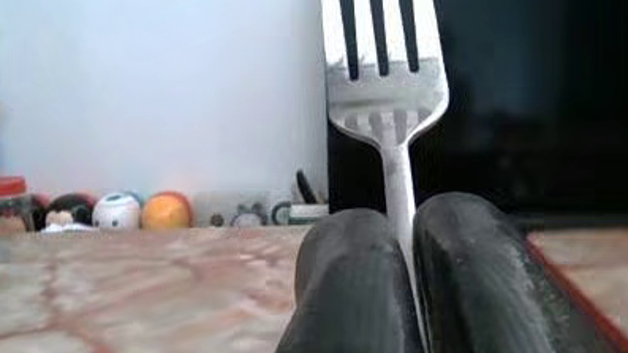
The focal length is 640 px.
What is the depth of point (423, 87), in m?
0.115
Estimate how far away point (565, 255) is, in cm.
71.2
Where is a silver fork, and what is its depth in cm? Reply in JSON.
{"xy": [378, 110], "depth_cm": 11.3}
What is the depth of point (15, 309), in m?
0.577
